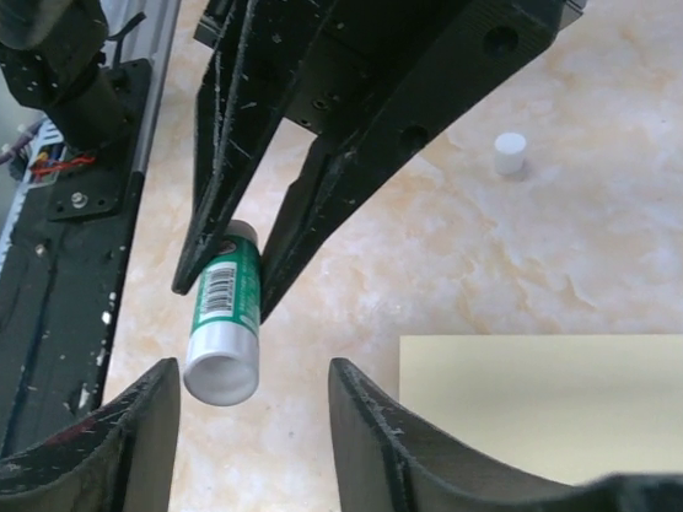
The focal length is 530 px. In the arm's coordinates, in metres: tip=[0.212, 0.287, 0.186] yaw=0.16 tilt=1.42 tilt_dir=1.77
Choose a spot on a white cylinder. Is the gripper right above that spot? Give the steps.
White cylinder: pixel (220, 375)
Where the gripper would land: (255, 371)
Offset right in the image ≈ -0.004 m
Offset up in the image ≈ -0.007 m
Image right, in the arm's axes = (cos(yaw), sin(yaw)) = (cos(0.16), sin(0.16)) = (0.987, 0.159)
Image up, in the arm's axes = (-sin(yaw), cos(yaw)) = (-0.159, 0.987)
Move = offset right × image right + offset up × image up = -0.004 × (0.987, 0.159) + (-0.007) × (-0.159, 0.987) = (-0.003, -0.008) m
New position = tip + move = (0.212, 0.287) + (-0.003, -0.008) = (0.209, 0.279) m
Length of the move = √((-0.003)² + (-0.008)²) = 0.009 m
Lined up (within 0.02 m)? 0.009 < 0.02, so yes
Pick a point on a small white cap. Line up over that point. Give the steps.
Small white cap: pixel (509, 146)
Where the gripper would land: (255, 371)
Offset right in the image ≈ 0.134 m
Offset up in the image ≈ 0.211 m
Image right, in the arm's axes = (cos(yaw), sin(yaw)) = (cos(0.16), sin(0.16)) = (0.987, 0.159)
Image up, in the arm's axes = (-sin(yaw), cos(yaw)) = (-0.159, 0.987)
Move = offset right × image right + offset up × image up = 0.134 × (0.987, 0.159) + 0.211 × (-0.159, 0.987) = (0.099, 0.230) m
New position = tip + move = (0.212, 0.287) + (0.099, 0.230) = (0.311, 0.517) m
Length of the move = √(0.099² + 0.230²) = 0.250 m
Lined up before moving (within 0.02 m)? 0.250 ≥ 0.02, so no
